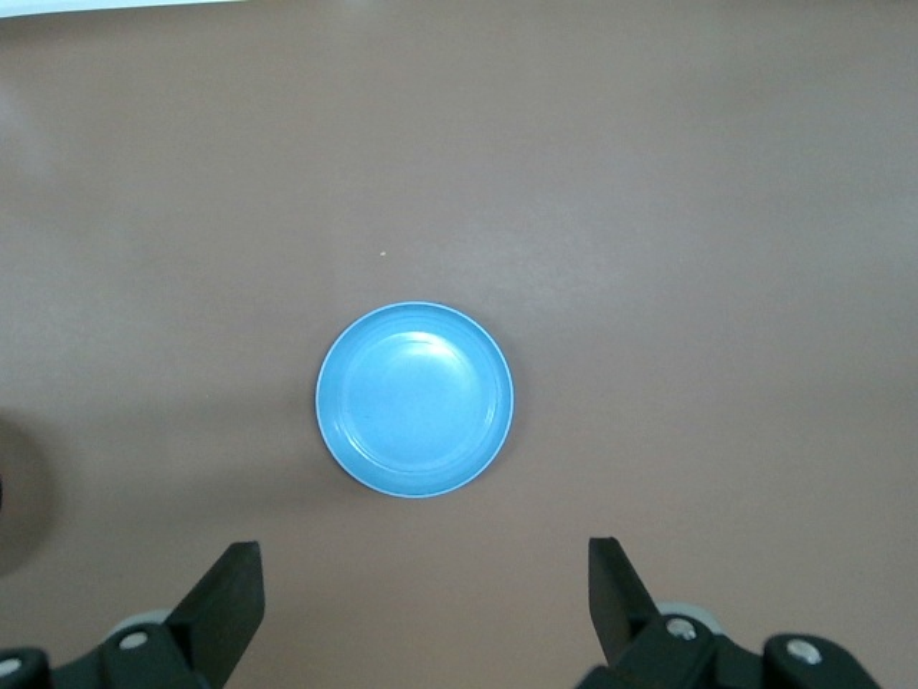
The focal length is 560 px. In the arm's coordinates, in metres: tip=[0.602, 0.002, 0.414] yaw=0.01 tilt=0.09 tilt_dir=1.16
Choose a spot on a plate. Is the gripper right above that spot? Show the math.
Plate: pixel (416, 383)
Going straight down, the gripper lands at: (433, 392)
Offset right in the image ≈ -0.017 m
Offset up in the image ≈ 0.009 m
Image right, in the arm's axes = (cos(yaw), sin(yaw)) = (cos(0.01), sin(0.01)) = (1.000, 0.010)
Image up, in the arm's axes = (-sin(yaw), cos(yaw)) = (-0.010, 1.000)
Move = offset right * image right + offset up * image up = -0.017 * (1.000, 0.010) + 0.009 * (-0.010, 1.000) = (-0.017, 0.009) m
New position = tip + move = (0.602, 0.002) + (-0.017, 0.009) = (0.585, 0.011) m
Distance to move = sqrt((-0.017)^2 + 0.009^2) = 0.019 m
Lined up (within 0.02 m)? 0.019 < 0.02, so yes
